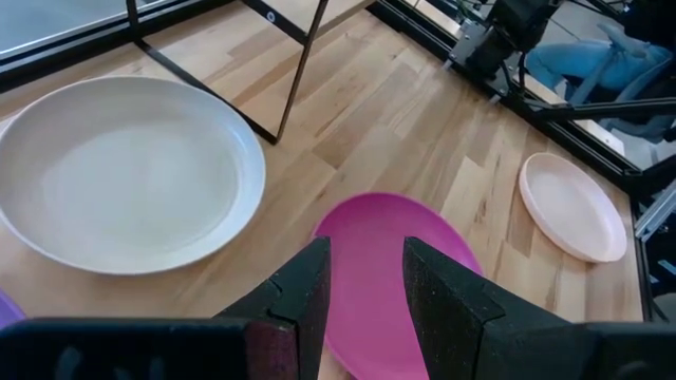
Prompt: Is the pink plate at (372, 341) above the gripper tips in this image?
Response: No.

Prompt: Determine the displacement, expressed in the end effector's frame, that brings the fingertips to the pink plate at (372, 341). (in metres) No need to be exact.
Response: Right by 0.02 m; down by 0.17 m; forward by 0.14 m.

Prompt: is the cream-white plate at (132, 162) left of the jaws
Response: Yes.

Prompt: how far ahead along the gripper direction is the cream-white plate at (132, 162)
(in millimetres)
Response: Approximately 204 mm.

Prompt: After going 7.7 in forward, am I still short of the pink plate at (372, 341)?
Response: No.

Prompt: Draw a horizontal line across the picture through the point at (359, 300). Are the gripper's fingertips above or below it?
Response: Above.

